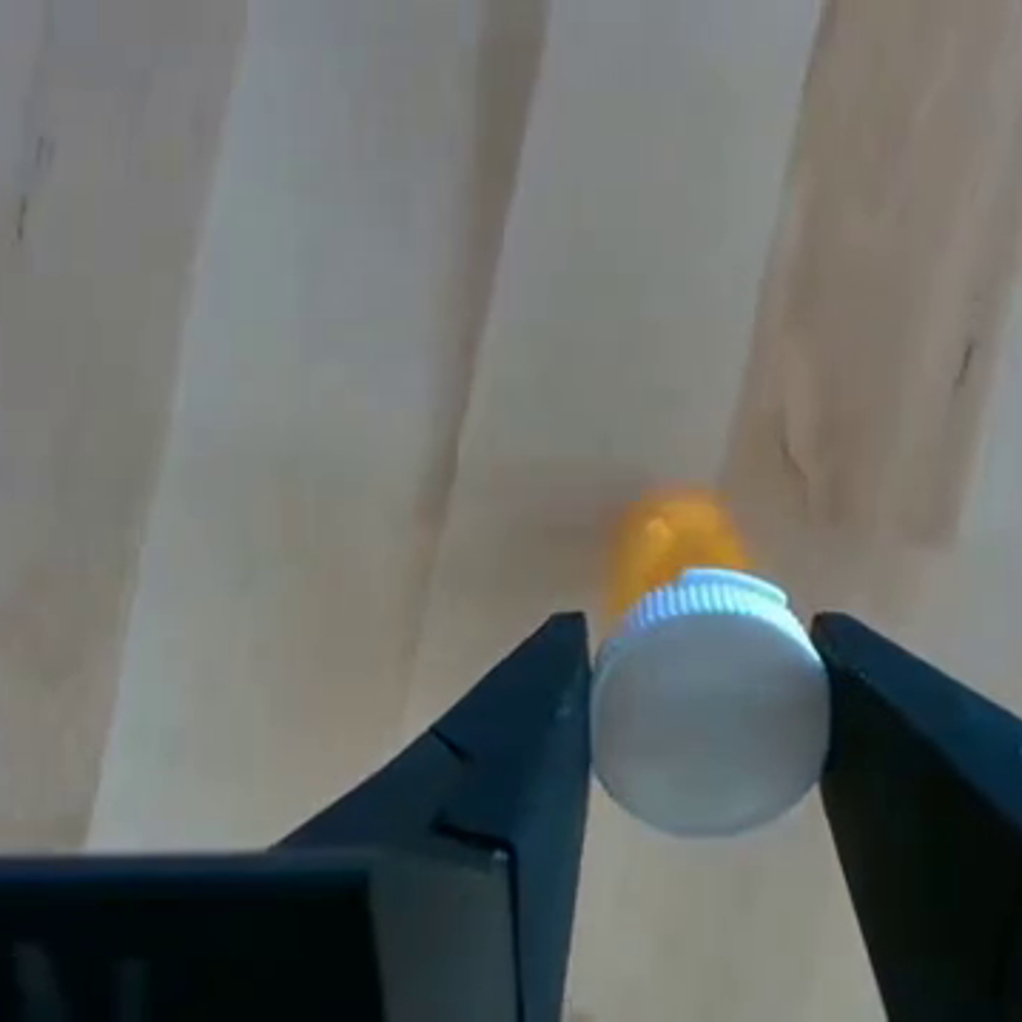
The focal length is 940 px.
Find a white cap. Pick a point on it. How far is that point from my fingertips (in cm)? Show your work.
Where the fingertips would meet: pixel (728, 675), depth ~ 10.9 cm
White cap: pixel (713, 684), depth ~ 8.8 cm
Ahead = object depth - fingertip depth = 8.8 - 10.9 = -2.1 cm
Right of the fingertips ~ -0.3 cm
Down from the fingertips ~ -0.3 cm
Distance = sqrt(ahead**2 + right**2 + down**2) = sqrt((-2.1)**2 + (-0.3)**2 + (-0.3)**2) = 2.1 cm
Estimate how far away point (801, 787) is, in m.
0.09
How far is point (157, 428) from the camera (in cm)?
14.2
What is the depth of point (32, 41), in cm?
13.6
